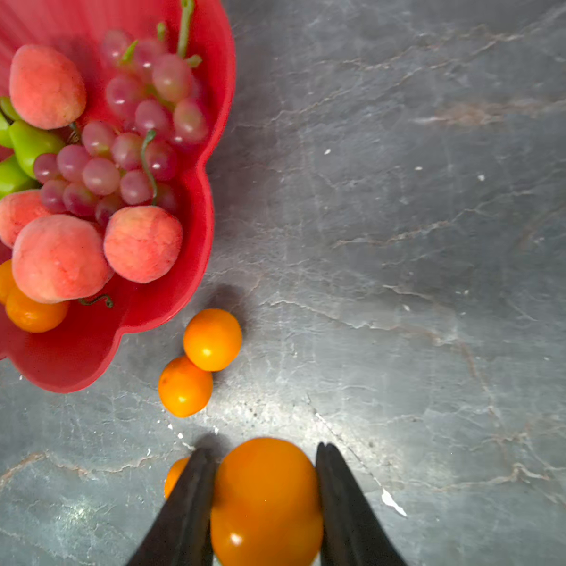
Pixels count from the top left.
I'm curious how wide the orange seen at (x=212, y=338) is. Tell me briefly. To fit around the orange seen at (x=212, y=338), the fingers should spread 3.2 cm.
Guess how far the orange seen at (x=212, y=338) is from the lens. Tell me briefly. The depth of the orange seen at (x=212, y=338) is 17.0 cm.
